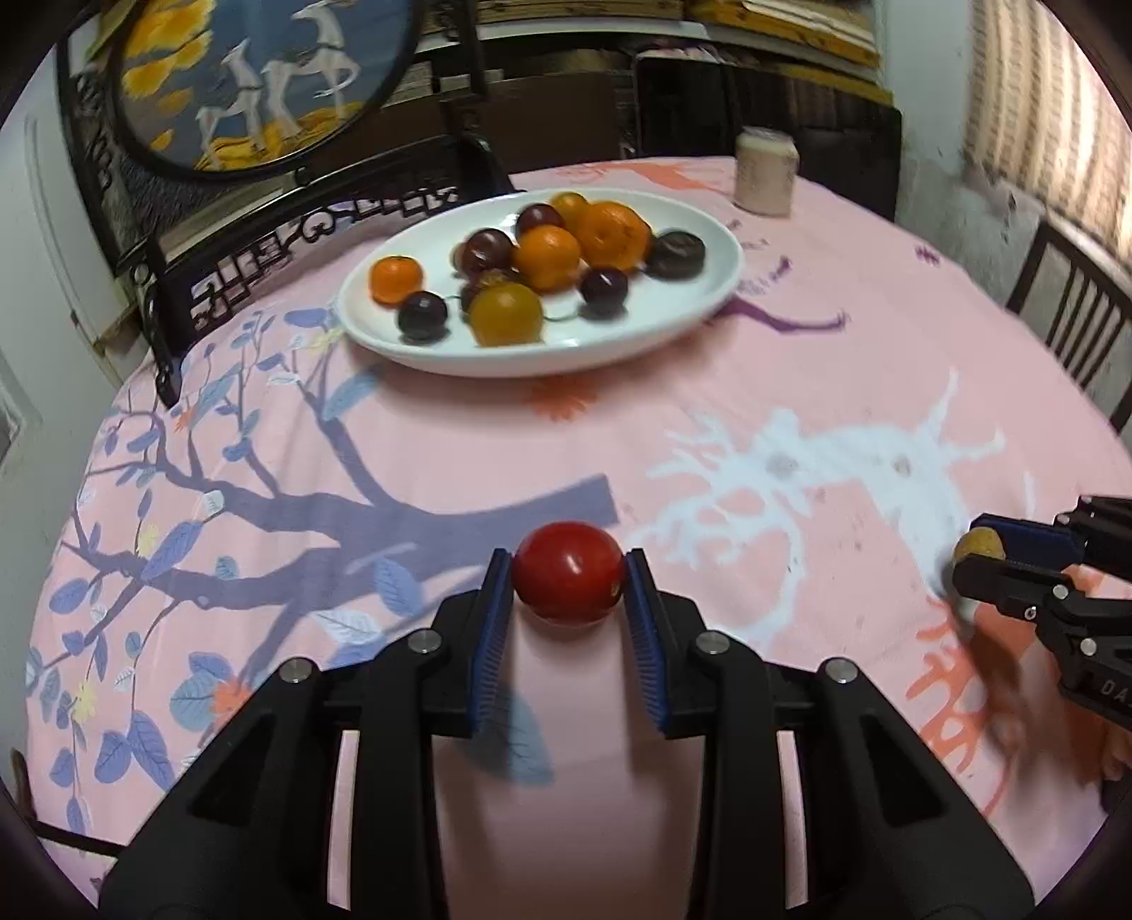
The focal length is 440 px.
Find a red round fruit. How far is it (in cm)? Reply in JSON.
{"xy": [568, 571], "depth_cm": 11.0}
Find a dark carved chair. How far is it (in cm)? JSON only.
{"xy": [297, 234], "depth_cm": 31.6}
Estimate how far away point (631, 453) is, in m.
0.178
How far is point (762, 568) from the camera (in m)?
0.139
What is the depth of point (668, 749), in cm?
10.4
